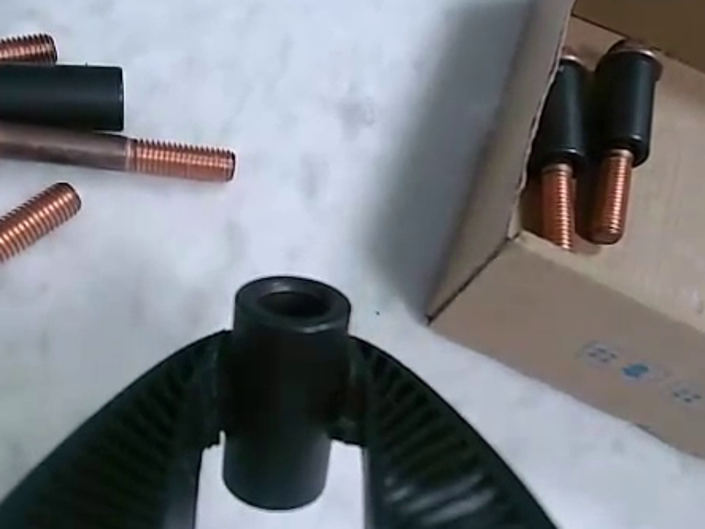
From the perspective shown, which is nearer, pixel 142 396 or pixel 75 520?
pixel 75 520

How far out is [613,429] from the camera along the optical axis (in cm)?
19.2

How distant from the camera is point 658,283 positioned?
0.22 metres

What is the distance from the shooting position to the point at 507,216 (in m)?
0.16

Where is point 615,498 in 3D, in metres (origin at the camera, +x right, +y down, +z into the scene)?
(0.066, 0.058, 0.183)

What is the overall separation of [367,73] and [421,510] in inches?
6.91

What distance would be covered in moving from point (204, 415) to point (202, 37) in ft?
0.50

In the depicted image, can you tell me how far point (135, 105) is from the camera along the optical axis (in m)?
0.21

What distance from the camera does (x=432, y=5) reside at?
0.26 metres

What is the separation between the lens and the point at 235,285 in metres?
0.19

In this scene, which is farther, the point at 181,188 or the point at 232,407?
the point at 181,188

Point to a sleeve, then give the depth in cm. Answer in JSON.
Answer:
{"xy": [288, 386], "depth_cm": 11.8}

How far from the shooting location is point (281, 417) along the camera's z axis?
120mm

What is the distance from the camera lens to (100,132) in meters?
0.19

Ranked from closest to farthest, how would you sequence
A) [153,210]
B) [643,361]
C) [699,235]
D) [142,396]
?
1. [142,396]
2. [643,361]
3. [153,210]
4. [699,235]

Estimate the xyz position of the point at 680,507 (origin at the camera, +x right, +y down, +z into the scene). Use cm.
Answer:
(8.3, 6.1, 18.6)

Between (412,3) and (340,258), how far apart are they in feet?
0.37
